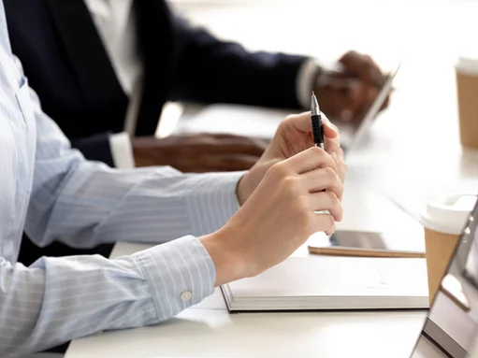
Q1. which one is more distant the suit sleeve @ (231, 71) or the shirt sleeve @ (119, 198)
A1. The suit sleeve

Q2. Sanity check: how long is the notepad really, in m?
A2. 0.19 metres

Q3. Between the notepad @ (334, 284) and the disposable coffee cup @ (443, 233), how far is it, in m?
A3. 0.13 metres

